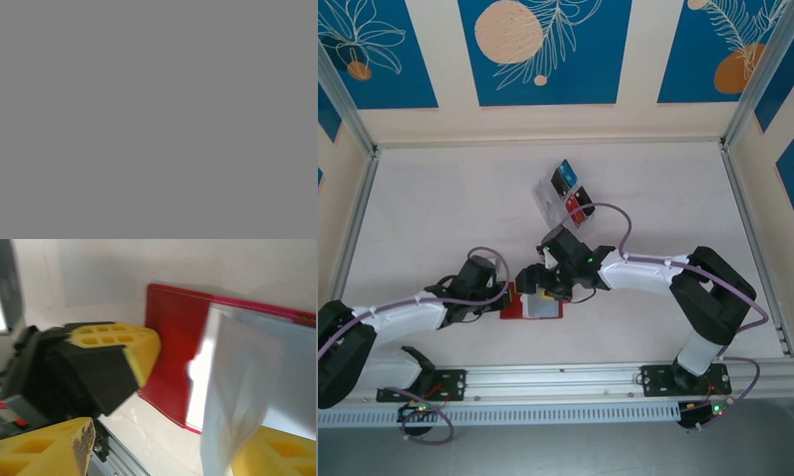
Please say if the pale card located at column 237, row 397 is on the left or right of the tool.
right

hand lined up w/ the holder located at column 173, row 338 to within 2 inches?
Yes

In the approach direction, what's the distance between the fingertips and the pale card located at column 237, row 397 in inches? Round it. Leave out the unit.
1

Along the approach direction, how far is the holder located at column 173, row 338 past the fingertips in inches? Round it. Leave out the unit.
3

